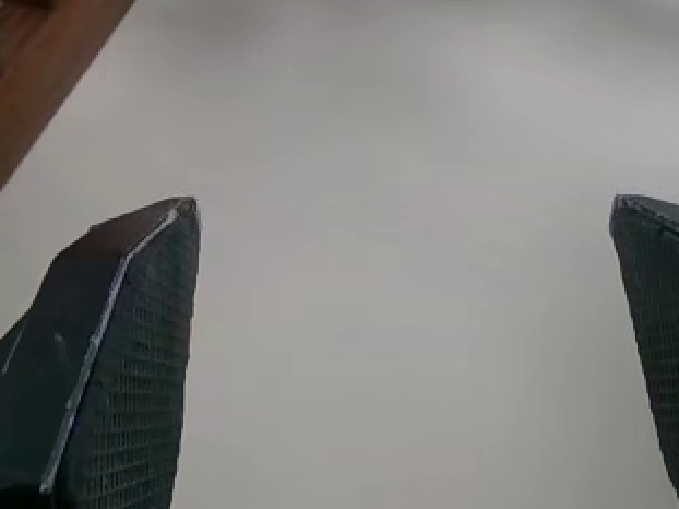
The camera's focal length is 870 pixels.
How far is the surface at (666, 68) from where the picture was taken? 30.0 cm or so.
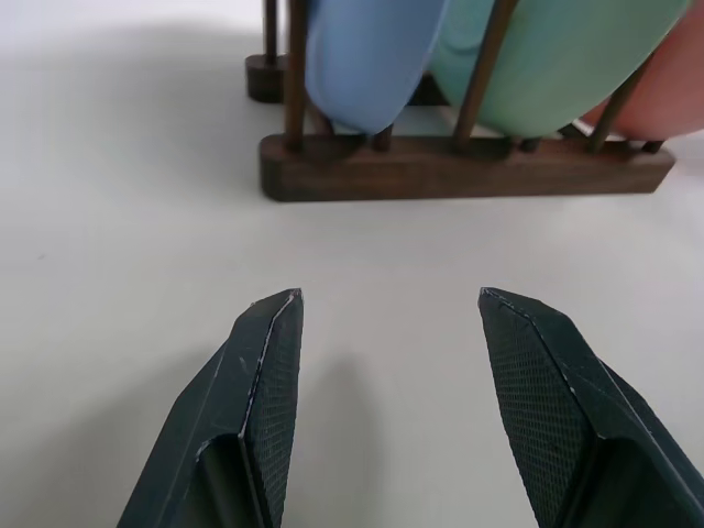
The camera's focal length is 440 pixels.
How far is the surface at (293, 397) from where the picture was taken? 9.1 cm or so.
